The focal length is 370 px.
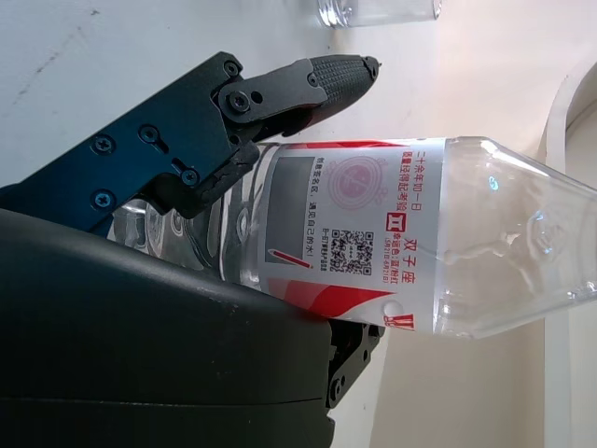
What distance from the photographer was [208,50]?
7.05 inches

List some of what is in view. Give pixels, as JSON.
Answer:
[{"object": "label", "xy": [354, 234]}]
